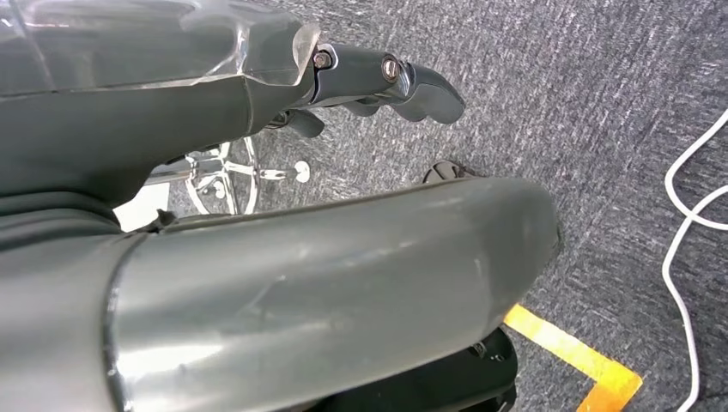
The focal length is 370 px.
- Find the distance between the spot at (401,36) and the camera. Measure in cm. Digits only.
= 60.5
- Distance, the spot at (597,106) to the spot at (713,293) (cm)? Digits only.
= 26.6
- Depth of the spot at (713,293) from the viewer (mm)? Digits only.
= 446
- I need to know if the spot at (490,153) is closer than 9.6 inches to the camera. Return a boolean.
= false
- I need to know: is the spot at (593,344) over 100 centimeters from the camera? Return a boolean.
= false
